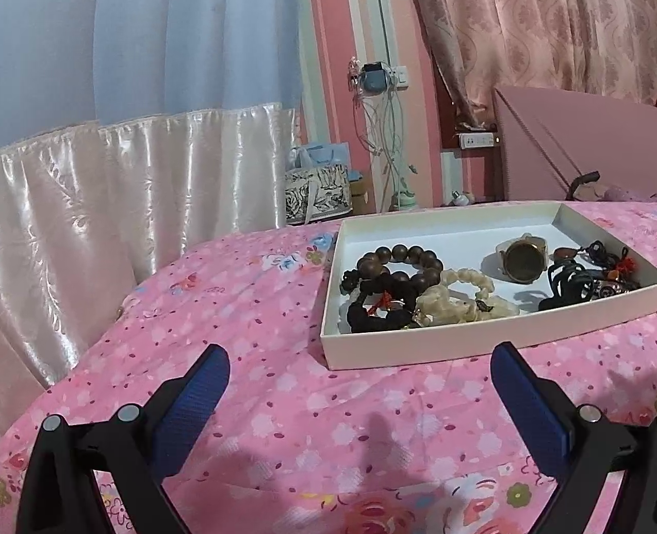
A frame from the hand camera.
**Camera distance of pixel (x=230, y=143)?**
636 mm

**Can you tell me which is farther away, pixel (x=312, y=466) or pixel (x=237, y=70)?**
pixel (x=237, y=70)

**Going by depth from the camera, is pixel (x=339, y=55) the nearer one relative to pixel (x=314, y=311)? Yes or no?**
no

